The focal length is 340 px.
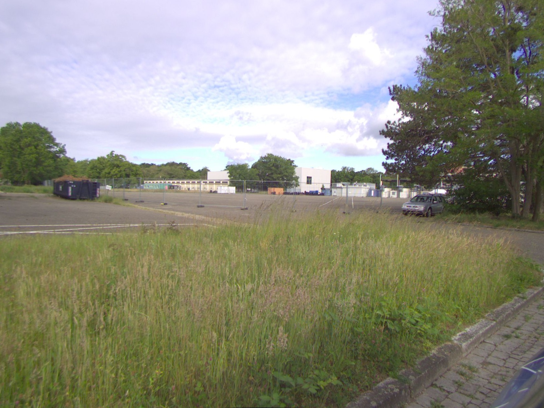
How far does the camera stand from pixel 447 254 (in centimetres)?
544

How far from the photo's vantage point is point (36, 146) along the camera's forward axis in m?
63.6

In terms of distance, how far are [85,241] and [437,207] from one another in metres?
22.2

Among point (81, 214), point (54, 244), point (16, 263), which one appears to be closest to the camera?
point (16, 263)

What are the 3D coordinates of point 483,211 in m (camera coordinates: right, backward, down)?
(12.25, -19.94, 0.43)

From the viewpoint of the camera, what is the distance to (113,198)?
29069 millimetres

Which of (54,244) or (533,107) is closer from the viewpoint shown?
(54,244)

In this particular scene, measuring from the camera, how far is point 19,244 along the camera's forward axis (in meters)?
5.10

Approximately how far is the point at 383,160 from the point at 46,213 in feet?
76.2

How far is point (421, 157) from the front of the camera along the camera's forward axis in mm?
26672

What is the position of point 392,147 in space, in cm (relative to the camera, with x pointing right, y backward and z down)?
(961, -2711, -431)

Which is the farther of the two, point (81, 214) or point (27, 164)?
point (27, 164)

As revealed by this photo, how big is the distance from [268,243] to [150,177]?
2365cm

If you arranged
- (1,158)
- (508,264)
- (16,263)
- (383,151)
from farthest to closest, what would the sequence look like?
(1,158)
(383,151)
(508,264)
(16,263)

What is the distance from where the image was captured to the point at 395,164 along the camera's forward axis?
26921 millimetres

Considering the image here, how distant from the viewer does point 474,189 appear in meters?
19.9

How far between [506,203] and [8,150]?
7549 centimetres

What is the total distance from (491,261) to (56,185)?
34118mm

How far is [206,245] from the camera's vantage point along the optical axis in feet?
18.9

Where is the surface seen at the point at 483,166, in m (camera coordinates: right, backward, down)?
(13.42, -21.86, -2.30)

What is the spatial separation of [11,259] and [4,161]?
72.7 metres

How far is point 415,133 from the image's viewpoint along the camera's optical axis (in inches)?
1058

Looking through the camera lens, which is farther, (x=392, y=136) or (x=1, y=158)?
(x=1, y=158)
